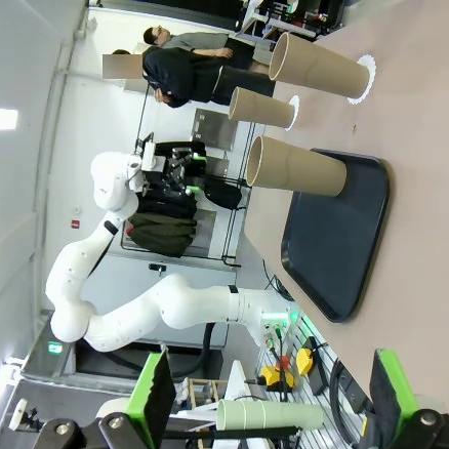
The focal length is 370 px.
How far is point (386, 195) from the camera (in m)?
0.490
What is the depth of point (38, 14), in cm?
238.0
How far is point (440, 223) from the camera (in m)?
0.396
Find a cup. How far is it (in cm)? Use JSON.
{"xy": [277, 164], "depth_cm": 56.6}
